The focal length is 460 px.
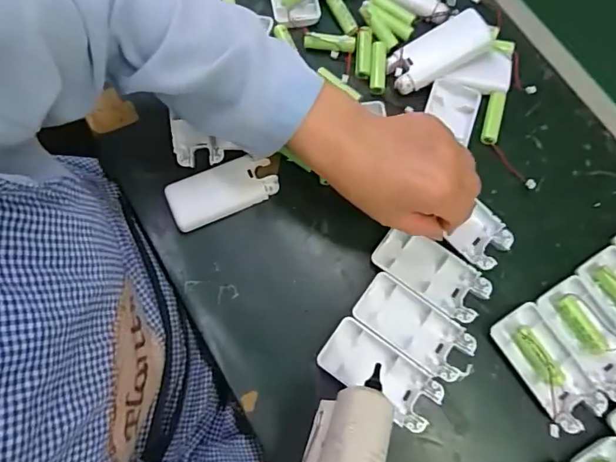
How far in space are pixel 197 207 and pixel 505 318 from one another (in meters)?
0.272

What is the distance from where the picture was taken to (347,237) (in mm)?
403

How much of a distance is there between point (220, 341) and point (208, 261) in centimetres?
6.8

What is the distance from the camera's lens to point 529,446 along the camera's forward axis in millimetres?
356

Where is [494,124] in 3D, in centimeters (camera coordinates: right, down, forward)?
(17.0, -9.7, 42.2)

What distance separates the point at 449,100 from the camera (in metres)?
0.433

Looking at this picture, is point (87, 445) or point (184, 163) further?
point (184, 163)

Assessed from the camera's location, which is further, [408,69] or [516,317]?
[408,69]

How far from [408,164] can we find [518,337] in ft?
0.568

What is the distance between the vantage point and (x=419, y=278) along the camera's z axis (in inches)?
15.43

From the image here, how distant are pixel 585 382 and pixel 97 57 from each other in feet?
1.417

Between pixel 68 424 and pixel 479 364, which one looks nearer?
pixel 68 424

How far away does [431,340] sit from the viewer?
37.6cm

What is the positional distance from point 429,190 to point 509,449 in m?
0.213

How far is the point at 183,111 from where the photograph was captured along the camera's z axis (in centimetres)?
36.4

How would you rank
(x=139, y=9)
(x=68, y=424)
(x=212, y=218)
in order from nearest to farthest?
(x=68, y=424), (x=139, y=9), (x=212, y=218)

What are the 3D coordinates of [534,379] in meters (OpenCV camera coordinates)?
(0.176, 0.116, 0.362)

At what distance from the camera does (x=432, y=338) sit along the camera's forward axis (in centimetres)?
37.7

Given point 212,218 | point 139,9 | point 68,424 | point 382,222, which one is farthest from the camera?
point 212,218

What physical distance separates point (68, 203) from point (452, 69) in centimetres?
34.5

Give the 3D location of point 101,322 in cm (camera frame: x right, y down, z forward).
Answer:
(-12.4, 5.5, 27.8)

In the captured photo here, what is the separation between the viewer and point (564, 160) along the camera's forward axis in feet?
1.395

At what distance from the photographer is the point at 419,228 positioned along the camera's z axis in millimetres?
364
